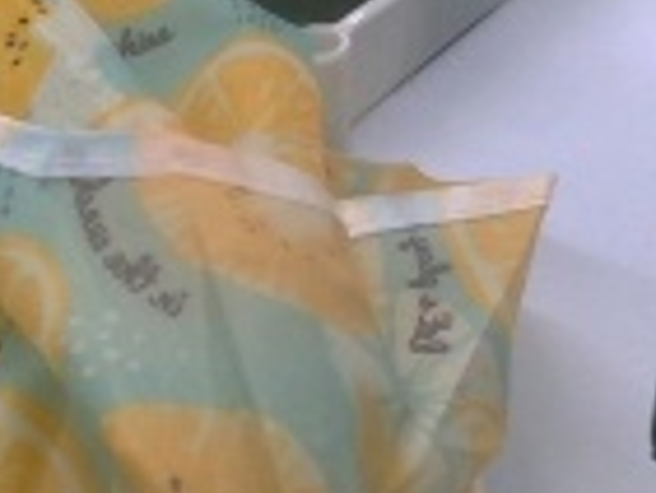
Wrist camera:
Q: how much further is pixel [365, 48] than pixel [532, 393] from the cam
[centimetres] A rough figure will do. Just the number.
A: 5
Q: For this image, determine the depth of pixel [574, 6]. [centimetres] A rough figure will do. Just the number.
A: 33
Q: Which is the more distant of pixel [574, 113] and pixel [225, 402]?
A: pixel [574, 113]
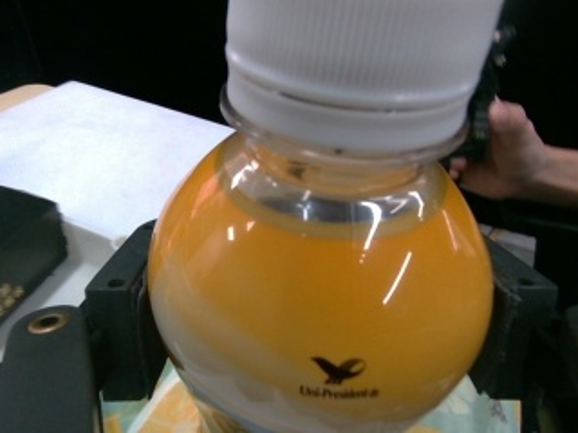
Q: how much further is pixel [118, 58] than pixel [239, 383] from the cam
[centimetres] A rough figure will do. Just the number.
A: 119
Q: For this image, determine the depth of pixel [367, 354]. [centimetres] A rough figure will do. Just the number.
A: 6
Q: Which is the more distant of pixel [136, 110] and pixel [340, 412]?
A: pixel [136, 110]
